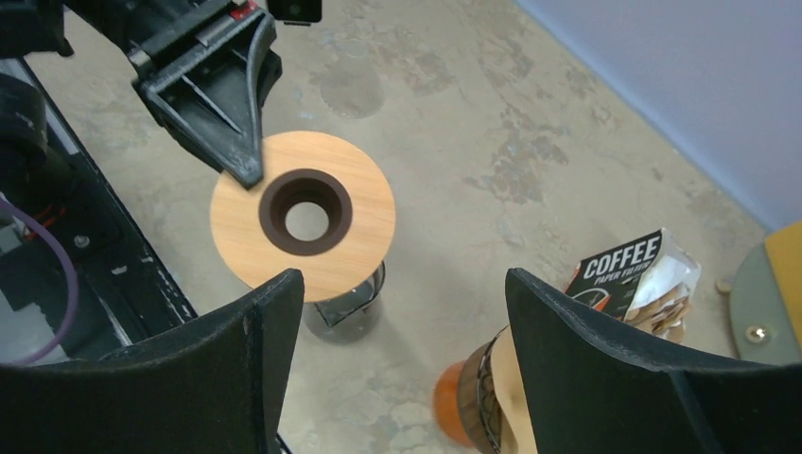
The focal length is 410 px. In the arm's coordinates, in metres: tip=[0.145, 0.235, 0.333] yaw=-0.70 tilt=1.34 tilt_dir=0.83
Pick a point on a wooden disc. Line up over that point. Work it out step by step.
Wooden disc: at (299, 151)
Going straight down, the gripper lands at: (357, 375)
Gap right in the image ≈ -0.058 m
Gap up in the image ≈ 0.122 m
Image right, in the arm's axes = (cos(yaw), sin(yaw)) = (cos(-0.70), sin(-0.70)) = (0.765, -0.644)
Image up, in the arm's axes = (-sin(yaw), cos(yaw)) = (0.644, 0.765)
Move = gap right × image right + gap up × image up = -0.058 × (0.765, -0.644) + 0.122 × (0.644, 0.765) = (0.034, 0.131) m
Goal = tip + move = (0.145, 0.235) + (0.034, 0.131) = (0.179, 0.366) m
Length of the move = √(0.034² + 0.131²) = 0.135 m
Lined up already (within 0.02 m)? 0.135 ≥ 0.02, so no
